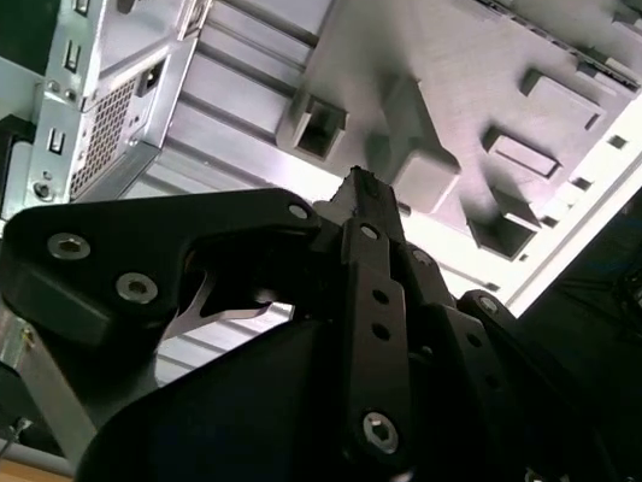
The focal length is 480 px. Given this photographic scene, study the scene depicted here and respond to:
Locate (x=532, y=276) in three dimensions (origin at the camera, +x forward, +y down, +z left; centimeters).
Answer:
(42.7, 3.2, -19.1)

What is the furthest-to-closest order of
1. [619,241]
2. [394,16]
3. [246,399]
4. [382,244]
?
1. [619,241]
2. [394,16]
3. [382,244]
4. [246,399]

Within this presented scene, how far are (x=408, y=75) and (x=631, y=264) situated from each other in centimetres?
129.6

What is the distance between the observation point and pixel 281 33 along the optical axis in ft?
1.069

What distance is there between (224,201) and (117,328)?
0.044m

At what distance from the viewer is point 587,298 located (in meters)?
1.338

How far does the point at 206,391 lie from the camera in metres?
0.069

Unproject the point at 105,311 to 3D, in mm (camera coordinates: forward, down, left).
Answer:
(71, 10, 32)

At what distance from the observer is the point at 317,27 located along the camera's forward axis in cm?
32.2

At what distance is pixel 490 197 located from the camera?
37.7cm

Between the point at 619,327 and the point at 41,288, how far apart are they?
159.1 centimetres

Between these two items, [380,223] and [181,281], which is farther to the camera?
[380,223]

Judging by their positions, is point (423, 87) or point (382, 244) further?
point (423, 87)

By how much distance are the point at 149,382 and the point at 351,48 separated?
0.294 m

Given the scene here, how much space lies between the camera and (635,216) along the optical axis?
1254 millimetres

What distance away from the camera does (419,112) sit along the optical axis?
0.266m

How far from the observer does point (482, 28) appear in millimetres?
309

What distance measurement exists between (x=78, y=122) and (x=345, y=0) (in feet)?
0.644

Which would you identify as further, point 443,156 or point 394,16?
point 394,16

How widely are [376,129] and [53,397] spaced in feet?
1.015

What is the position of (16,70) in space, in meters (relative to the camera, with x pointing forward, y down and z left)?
(0.193, -0.069, 0.124)

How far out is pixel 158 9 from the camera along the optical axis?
0.713 feet

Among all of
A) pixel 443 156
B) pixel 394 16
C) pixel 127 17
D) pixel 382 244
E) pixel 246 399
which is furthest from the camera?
pixel 394 16
